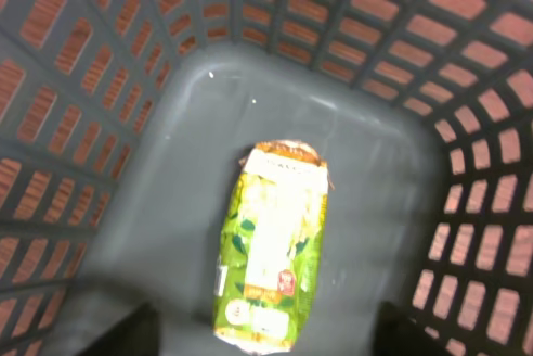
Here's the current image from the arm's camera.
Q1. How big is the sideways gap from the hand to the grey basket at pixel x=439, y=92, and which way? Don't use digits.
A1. right by twelve centimetres

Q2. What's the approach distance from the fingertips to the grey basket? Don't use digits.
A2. eighteen centimetres

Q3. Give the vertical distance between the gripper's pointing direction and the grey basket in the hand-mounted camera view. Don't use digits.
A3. up by three centimetres

